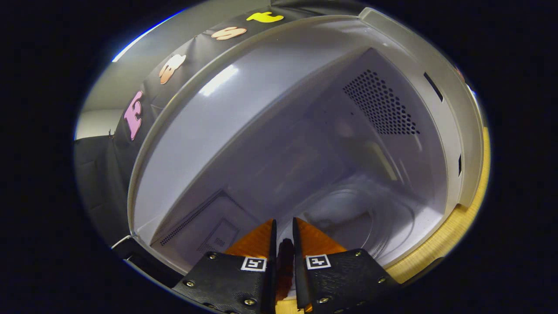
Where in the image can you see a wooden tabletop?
[440, 244]

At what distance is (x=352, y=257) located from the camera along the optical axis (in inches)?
2.40

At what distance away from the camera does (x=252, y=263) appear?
0.063 metres

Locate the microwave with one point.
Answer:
[453,109]

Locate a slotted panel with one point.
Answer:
(205, 226)

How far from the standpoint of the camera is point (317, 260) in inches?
2.57

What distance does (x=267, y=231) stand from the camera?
112 millimetres

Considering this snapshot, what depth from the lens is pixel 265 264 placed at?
6.4cm

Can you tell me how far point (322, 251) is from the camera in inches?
3.15

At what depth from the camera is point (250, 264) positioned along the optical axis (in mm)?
62
